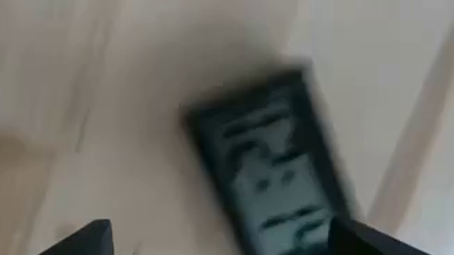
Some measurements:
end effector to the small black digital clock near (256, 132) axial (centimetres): 1.6
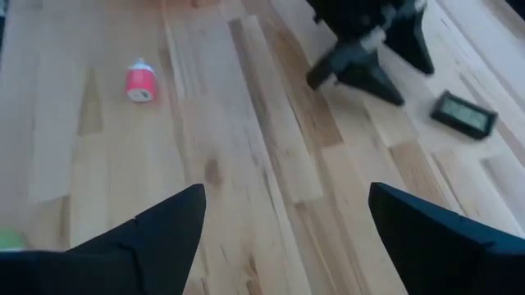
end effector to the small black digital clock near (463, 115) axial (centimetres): 20.4
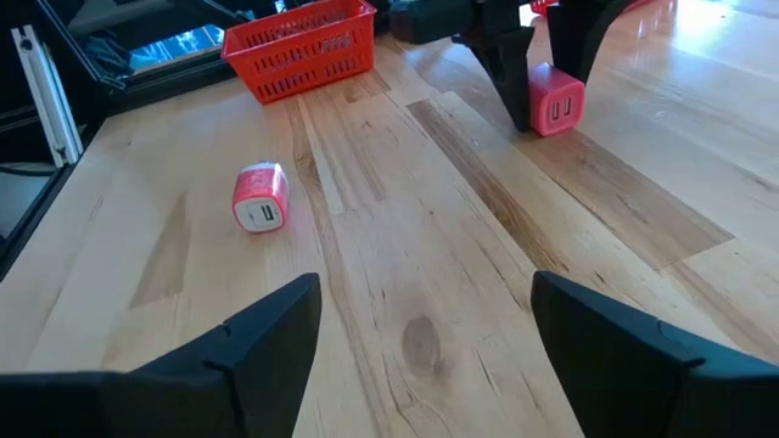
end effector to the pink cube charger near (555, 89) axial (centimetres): 16.7
